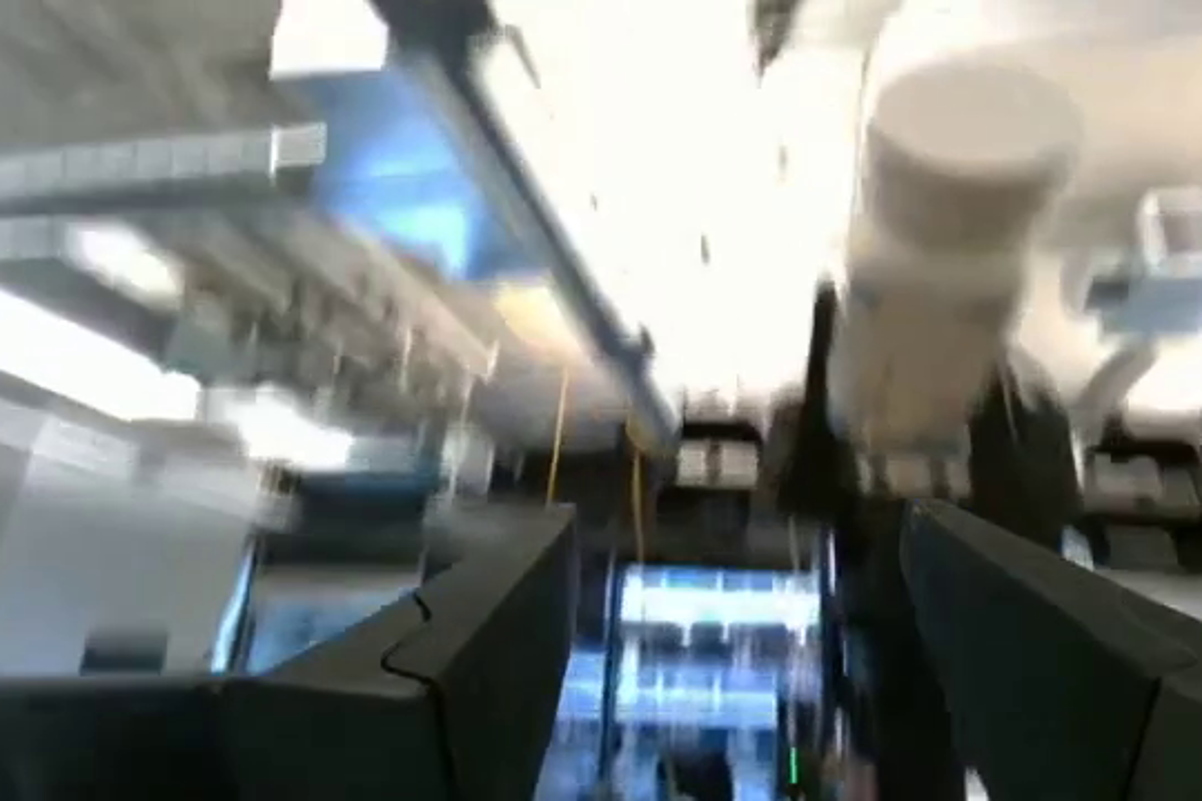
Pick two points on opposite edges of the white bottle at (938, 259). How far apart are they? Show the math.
Actual span ≈ 3.6 cm
Edges: (852, 231), (1023, 288)
Span in pixels = √((1023 - 852)² + (288 - 231)²) = 180 px
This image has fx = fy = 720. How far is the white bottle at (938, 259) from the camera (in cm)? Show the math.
Depth = focal length × actual span / span in pixels = 720 × 3.6 / 180 = 14.4 cm
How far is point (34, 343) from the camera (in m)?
2.934
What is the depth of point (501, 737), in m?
0.073
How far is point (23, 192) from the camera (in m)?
2.068
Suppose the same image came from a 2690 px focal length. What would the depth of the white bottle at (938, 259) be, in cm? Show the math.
Depth = focal length × actual span / span in pixels = 2690 × 3.6 / 180 = 53.8 cm
